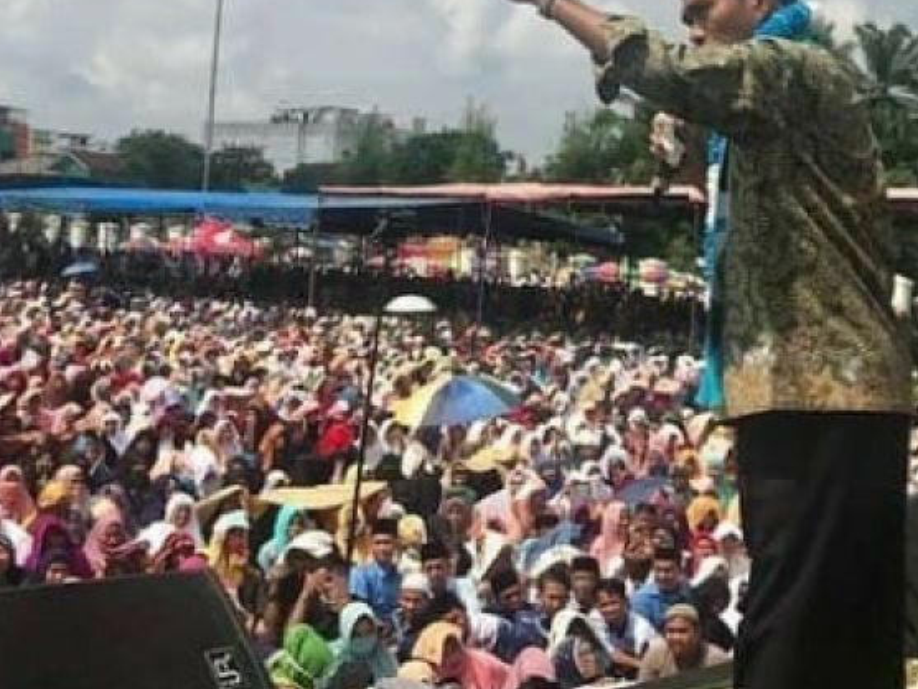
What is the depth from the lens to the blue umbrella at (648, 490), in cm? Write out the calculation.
Opposite edges: (614, 496), (674, 487)
Actual span across the view ~ 34.6 cm
Span in the image = sqrt((674 - 614)**2 + (496 - 487)**2) = 61 px
Focal length ~ 1610 px
Distance = focal length * actual span / span in the image = 1610 * 34.6 / 61 = 913.2 cm
